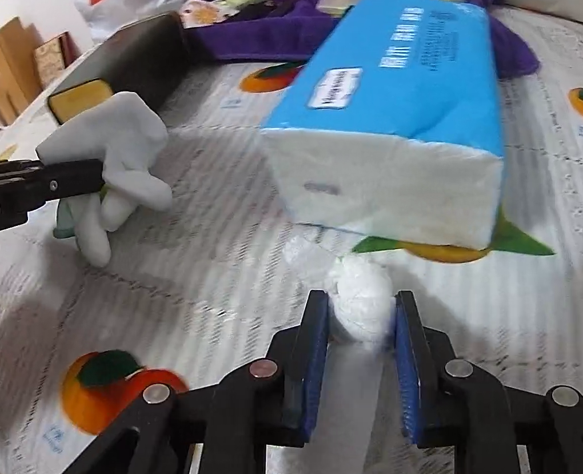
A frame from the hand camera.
[INFO] 3D distance between point x=448, y=64 and point x=332, y=458: 15.1 centimeters
[INFO] depth at point x=183, y=102: 26.4 centimeters
[INFO] point x=142, y=80/point x=482, y=8 farther from lens: point x=142, y=80
